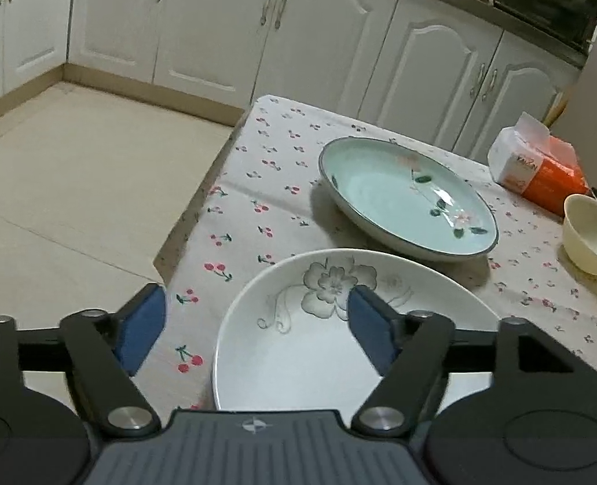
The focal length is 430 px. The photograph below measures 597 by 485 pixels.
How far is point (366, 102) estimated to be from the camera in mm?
1304

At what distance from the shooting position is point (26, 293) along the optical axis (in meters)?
0.703

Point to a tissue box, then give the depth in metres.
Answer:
(537, 170), 0.415 metres

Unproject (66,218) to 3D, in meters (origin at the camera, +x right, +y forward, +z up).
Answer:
(-0.525, 0.877, 0.044)

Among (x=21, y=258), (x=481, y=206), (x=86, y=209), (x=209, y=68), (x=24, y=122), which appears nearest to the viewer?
(x=481, y=206)

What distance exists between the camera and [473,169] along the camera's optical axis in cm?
46.4

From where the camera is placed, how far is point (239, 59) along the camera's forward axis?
1253mm

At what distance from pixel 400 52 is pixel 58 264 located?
110.2 centimetres

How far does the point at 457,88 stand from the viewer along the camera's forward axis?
1244 millimetres

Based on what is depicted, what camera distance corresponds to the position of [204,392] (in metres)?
0.173

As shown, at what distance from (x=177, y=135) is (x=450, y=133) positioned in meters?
0.892

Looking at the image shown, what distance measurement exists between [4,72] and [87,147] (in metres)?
0.365

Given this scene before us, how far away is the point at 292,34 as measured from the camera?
1194mm

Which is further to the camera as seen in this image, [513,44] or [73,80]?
[73,80]

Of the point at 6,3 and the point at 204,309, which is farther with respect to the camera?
the point at 6,3

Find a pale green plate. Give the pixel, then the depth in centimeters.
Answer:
(404,199), 34.9 centimeters

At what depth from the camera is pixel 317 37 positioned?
1.193 meters

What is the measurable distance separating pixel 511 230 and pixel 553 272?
60 millimetres

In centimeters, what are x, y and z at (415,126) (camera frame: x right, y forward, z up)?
(38.7, 133.6, 37.0)

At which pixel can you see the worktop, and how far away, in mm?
[259, 193], 301 mm
